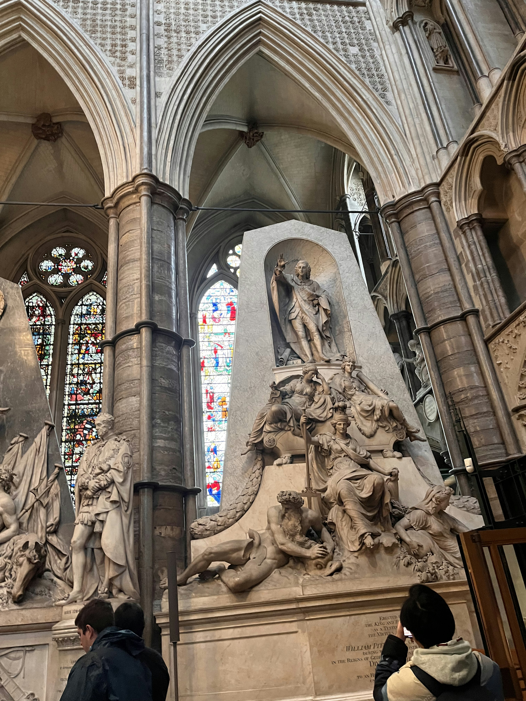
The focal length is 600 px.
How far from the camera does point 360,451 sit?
6.17m

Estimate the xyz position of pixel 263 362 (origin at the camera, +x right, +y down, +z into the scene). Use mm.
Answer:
(8, 148, 7547)

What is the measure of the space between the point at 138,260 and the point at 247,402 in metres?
2.74

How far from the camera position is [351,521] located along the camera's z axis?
5.46m

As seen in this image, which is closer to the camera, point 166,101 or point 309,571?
point 309,571

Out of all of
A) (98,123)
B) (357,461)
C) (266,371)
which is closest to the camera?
(357,461)

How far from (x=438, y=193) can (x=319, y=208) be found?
17.8 feet

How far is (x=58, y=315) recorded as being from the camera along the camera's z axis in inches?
551

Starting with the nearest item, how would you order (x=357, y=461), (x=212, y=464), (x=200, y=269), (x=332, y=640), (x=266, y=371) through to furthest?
(x=332, y=640) < (x=357, y=461) < (x=266, y=371) < (x=212, y=464) < (x=200, y=269)

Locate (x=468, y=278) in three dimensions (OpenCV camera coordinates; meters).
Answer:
(3.04, -1.07, 8.81)

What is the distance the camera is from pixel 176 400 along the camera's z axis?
769 cm

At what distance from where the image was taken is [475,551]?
10.9 feet

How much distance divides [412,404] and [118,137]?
6.07 metres

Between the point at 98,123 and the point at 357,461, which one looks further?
the point at 98,123

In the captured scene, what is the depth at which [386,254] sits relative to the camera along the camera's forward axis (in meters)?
12.7

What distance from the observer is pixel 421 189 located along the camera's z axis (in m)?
9.67

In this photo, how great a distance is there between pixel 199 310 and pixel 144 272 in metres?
6.63

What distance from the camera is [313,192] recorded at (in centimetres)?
1483

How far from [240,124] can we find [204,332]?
4831 mm

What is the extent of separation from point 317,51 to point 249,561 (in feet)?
30.2

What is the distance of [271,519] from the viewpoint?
544 centimetres

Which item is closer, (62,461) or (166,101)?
(62,461)

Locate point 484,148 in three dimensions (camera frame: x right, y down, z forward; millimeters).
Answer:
(3219, -2938, 8680)
